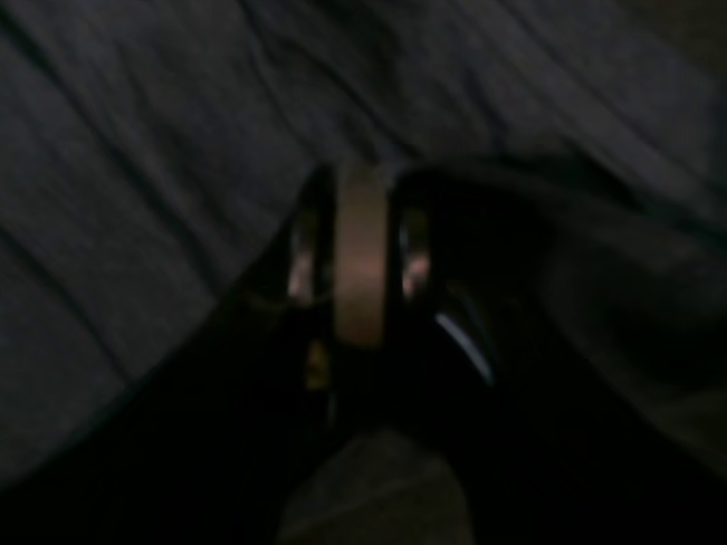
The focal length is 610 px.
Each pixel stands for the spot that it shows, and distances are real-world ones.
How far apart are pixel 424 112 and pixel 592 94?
36 millimetres

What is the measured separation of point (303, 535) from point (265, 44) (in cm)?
14.2

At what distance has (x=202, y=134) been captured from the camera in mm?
160

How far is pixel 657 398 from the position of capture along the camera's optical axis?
140 mm

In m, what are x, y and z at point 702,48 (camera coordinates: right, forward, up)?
(0.067, 0.119, 0.044)

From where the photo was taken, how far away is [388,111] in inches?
5.61

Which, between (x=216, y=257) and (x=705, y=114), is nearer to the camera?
(x=705, y=114)

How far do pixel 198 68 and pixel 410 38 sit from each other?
0.184ft

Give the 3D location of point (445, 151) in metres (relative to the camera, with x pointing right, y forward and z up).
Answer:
(0.019, 0.140, 0.028)

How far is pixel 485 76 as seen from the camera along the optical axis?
0.133m

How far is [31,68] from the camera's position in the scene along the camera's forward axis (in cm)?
17.3

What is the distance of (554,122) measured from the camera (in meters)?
0.131

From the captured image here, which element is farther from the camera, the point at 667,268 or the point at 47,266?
the point at 47,266

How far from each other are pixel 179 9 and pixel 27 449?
16.0 centimetres

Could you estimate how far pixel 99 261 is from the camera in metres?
0.184

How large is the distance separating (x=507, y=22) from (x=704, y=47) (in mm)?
39

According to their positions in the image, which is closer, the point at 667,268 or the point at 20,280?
the point at 667,268

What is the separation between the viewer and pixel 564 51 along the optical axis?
0.127 m

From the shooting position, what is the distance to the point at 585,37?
12.5 cm

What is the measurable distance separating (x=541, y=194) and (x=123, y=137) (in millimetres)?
112

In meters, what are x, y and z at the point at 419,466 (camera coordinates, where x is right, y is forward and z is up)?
(0.015, 0.166, -0.052)
